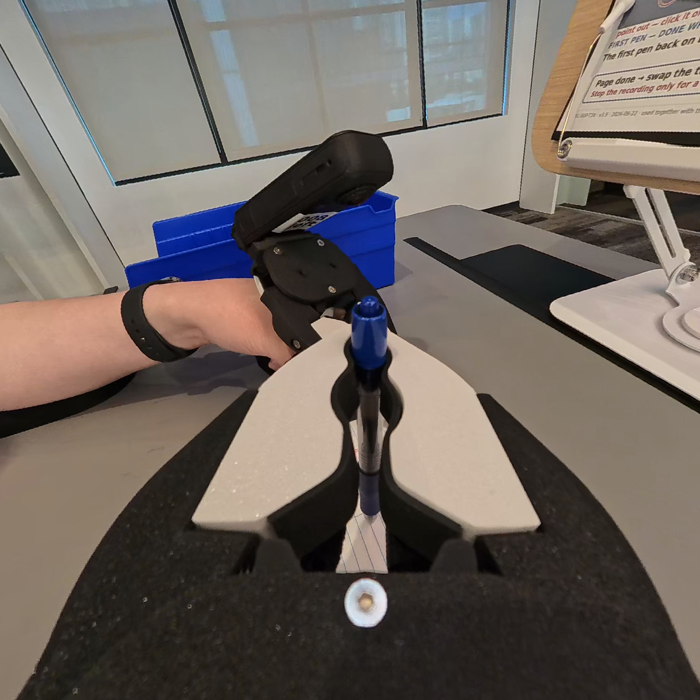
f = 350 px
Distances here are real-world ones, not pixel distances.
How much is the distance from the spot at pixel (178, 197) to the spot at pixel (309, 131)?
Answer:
The distance is about 1.03 metres.
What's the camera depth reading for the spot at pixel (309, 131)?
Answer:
Depth: 2.57 metres.
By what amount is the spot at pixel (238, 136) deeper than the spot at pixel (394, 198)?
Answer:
I'd say 2.09 metres.
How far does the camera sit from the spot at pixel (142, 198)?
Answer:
Roughly 2.43 metres.
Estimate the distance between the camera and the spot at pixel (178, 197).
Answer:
Looks like 2.48 metres.
